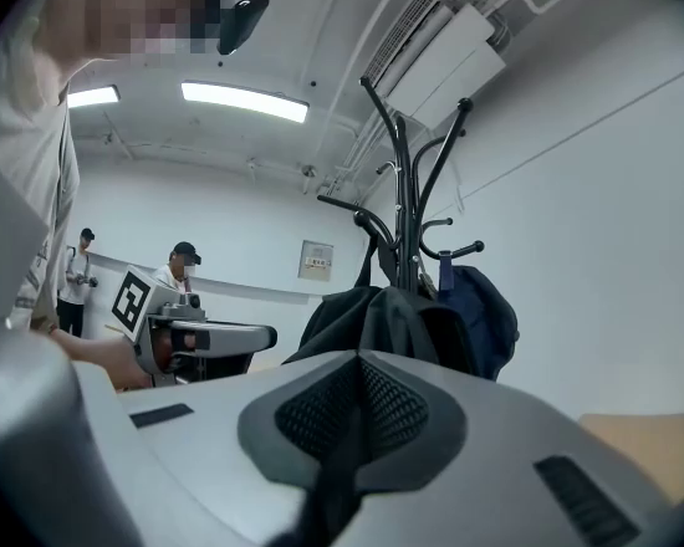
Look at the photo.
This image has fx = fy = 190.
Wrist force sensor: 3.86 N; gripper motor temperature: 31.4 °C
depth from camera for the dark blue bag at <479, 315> 23 cm
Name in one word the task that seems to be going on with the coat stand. Hanging
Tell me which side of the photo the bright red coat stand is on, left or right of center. Right of center, but it's black.
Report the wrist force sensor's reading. 3.86 N
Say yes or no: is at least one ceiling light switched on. Yes, it is.
